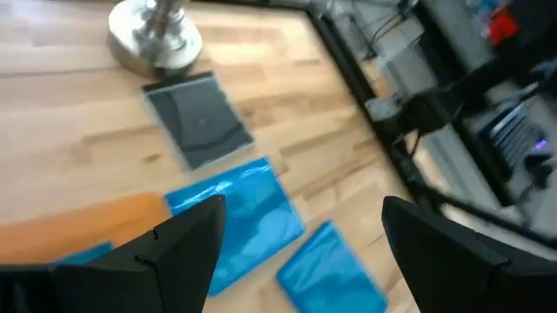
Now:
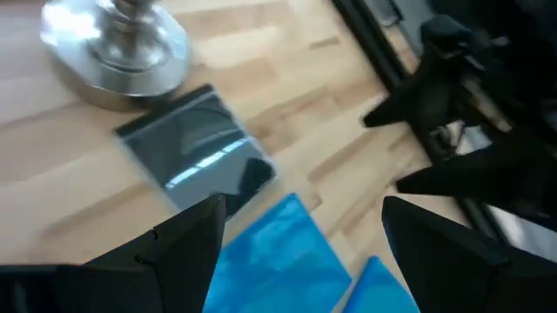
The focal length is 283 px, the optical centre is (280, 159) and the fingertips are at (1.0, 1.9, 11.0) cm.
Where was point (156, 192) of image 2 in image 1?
[163, 132]
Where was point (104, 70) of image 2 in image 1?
[143, 48]
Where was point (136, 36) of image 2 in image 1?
[166, 27]
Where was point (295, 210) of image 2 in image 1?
[264, 170]
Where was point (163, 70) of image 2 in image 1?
[180, 53]
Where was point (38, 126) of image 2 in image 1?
[91, 75]
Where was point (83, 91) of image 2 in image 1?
[124, 59]
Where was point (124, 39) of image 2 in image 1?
[158, 28]
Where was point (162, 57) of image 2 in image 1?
[181, 45]
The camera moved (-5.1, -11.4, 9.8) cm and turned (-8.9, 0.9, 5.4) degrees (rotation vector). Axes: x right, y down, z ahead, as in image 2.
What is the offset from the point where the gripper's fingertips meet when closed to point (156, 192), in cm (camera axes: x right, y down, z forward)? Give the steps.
In image 1: (163, 132)
Lens distortion: small
Corrected for the turn = (163, 132) rotated by (8.9, -0.9, -5.4) degrees = (151, 98)
Shift in y = 98 - 192 = -94 px
Pixels from centre = 98 - 159 = -61 px
Depth = (focal length × move down - pixels from centre × move ahead) / shift = (283 × (-11.4) - (-61) × 9.8) / (-94) = (-3226.2 - (-597.8)) / (-94) = -2628.4 / (-94) = 28.0 cm
Right of the camera = (x - centre x) × depth / focal length = (156 - 280) × 28.0 / 283 = -12.3 cm
Down from the camera = (y - centre y) × depth / focal length = (192 - 159) × 28.0 / 283 = 3.3 cm
Offset = (right, down, depth) - fingertips = (-12.3, 3.3, 28.0) - (1.0, 1.9, 11.0) = (-13.3, 1.4, 17.0) cm
Between the fingers? no
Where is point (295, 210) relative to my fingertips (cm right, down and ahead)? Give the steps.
In image 1: (264, 170)
Lens distortion: small
Corrected for the turn = (264, 170) rotated by (8.9, -0.9, -5.4) degrees = (258, 128)
Shift in y = 128 - 210 = -82 px
Pixels from centre = 128 - 159 = -31 px
Depth = (focal length × move down - pixels from centre × move ahead) / shift = (283 × (-11.4) - (-31) × 9.8) / (-82) = (-3226.2 - (-303.8)) / (-82) = -2922.4 / (-82) = 35.6 cm
Right of the camera = (x - centre x) × depth / focal length = (295 - 280) × 35.6 / 283 = 1.9 cm
Down from the camera = (y - centre y) × depth / focal length = (210 - 159) × 35.6 / 283 = 6.4 cm
Offset = (right, down, depth) - fingertips = (1.9, 6.4, 35.6) - (1.0, 1.9, 11.0) = (0.9, 4.5, 24.6) cm
Between the fingers? no
